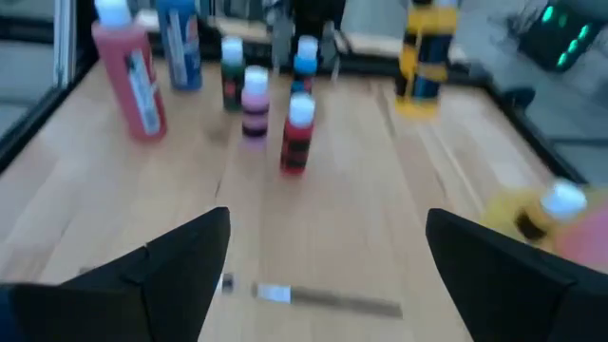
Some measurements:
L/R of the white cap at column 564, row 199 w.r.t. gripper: Right.
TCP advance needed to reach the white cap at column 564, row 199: 15.4 centimeters.
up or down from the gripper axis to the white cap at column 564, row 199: Down.
